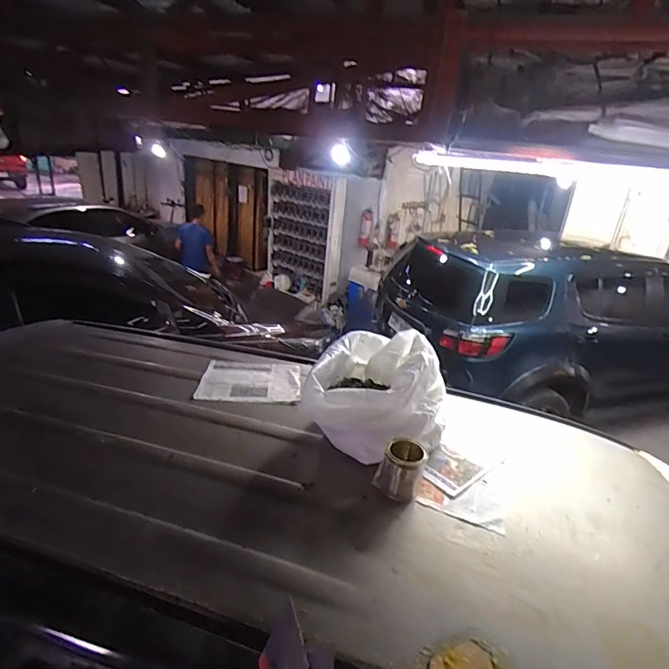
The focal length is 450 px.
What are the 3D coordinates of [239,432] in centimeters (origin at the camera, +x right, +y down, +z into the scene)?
(-28.3, 29.3, 134.8)

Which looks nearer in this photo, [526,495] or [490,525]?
[490,525]

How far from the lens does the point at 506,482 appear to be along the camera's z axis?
1202 mm

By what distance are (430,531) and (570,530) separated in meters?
0.355

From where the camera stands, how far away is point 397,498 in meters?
1.095

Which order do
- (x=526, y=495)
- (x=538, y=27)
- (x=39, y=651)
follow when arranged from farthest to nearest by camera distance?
(x=538, y=27), (x=526, y=495), (x=39, y=651)

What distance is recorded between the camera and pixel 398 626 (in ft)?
2.775

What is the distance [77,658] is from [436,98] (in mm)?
1525

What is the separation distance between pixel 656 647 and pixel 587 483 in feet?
1.544

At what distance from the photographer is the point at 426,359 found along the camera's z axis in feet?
3.953

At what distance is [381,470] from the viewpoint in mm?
1126

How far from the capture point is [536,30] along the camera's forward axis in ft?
5.388

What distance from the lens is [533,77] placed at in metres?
1.710

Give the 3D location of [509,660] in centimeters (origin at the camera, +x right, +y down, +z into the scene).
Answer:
(30.5, 56.7, 78.6)

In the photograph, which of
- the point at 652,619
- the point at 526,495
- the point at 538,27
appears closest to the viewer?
the point at 652,619

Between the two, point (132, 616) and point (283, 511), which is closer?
point (132, 616)

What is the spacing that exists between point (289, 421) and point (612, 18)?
1737 millimetres

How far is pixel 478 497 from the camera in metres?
1.121

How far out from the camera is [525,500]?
3.746 feet

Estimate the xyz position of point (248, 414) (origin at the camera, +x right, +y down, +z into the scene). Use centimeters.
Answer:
(-26.9, 24.8, 140.3)

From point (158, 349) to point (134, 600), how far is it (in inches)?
48.00

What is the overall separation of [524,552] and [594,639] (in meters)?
0.188

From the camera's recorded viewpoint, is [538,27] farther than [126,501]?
Yes
